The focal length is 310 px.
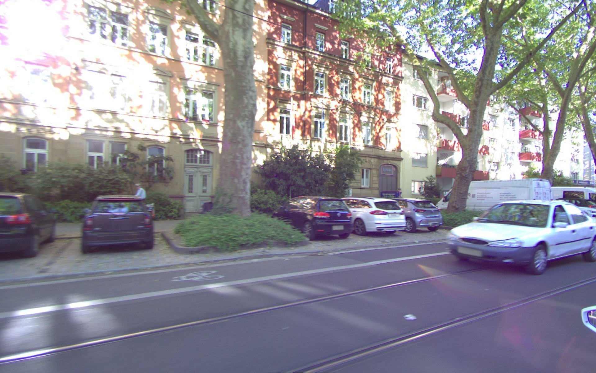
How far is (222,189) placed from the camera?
9731 mm

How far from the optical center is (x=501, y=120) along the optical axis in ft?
127

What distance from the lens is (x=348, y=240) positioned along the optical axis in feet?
34.1

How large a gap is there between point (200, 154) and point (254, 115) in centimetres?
1087

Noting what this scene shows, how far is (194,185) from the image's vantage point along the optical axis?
63.8 ft

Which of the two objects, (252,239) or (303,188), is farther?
(303,188)

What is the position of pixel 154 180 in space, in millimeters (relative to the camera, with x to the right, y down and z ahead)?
(-8591, -479, 18028)

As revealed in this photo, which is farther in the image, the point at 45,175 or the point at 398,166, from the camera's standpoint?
the point at 398,166

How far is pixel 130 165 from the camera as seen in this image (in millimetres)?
17314

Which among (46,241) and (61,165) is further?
(61,165)

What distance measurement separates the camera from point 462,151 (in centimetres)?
1507

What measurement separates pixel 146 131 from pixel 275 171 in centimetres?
805

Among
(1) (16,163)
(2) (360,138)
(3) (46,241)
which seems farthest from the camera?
(2) (360,138)

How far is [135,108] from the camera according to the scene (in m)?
17.6

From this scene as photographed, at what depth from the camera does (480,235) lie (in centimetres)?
656

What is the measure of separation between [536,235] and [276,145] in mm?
18185

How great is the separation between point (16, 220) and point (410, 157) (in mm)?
29571

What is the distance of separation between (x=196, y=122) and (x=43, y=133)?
25.2 feet

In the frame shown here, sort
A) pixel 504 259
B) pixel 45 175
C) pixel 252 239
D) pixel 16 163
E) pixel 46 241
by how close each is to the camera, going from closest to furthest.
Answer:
pixel 504 259 → pixel 252 239 → pixel 46 241 → pixel 45 175 → pixel 16 163

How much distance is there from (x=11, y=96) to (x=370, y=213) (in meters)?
18.4

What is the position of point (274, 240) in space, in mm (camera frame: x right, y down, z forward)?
(-756, 1448, 8871)

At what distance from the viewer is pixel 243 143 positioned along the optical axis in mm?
9523

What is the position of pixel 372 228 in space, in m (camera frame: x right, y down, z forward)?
(2.74, 1.43, 11.53)
